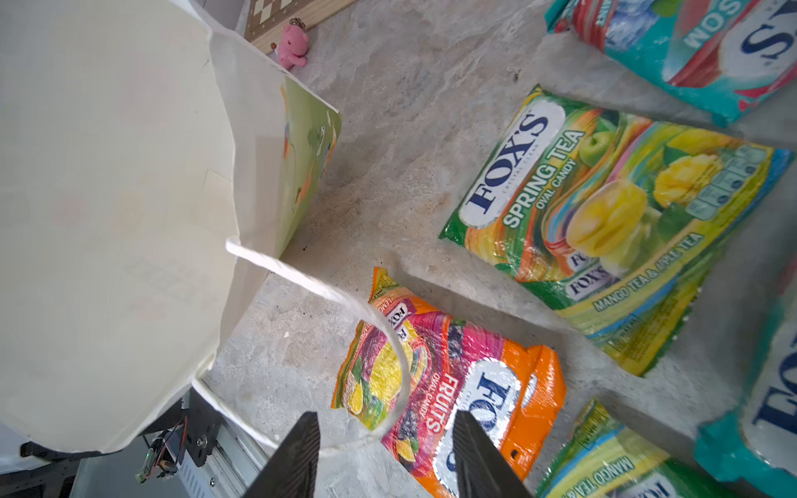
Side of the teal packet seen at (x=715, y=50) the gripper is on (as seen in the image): left
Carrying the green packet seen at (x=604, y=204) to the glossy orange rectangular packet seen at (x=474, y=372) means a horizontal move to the left in the frame.
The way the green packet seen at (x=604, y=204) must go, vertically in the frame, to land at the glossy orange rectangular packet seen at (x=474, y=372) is down.
